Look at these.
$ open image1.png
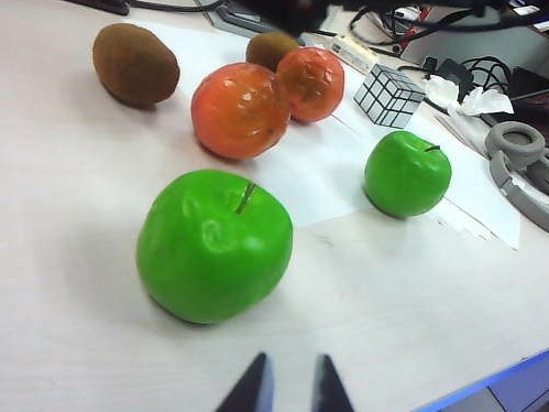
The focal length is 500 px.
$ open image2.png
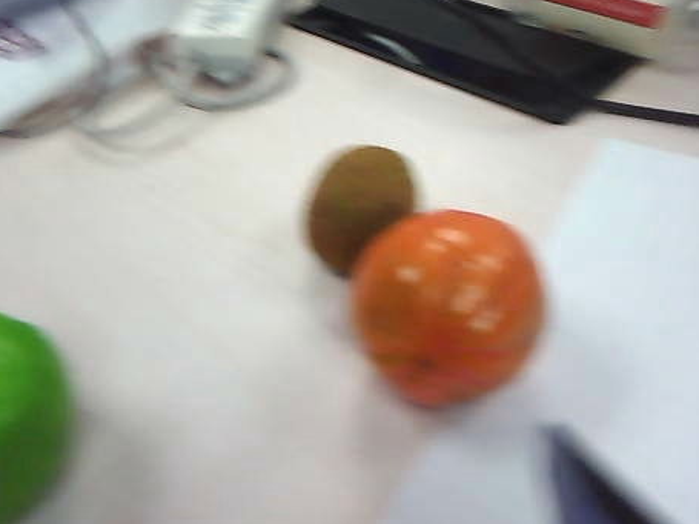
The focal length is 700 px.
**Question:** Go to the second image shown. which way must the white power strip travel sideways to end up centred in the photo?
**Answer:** right

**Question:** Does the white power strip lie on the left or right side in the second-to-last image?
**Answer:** right

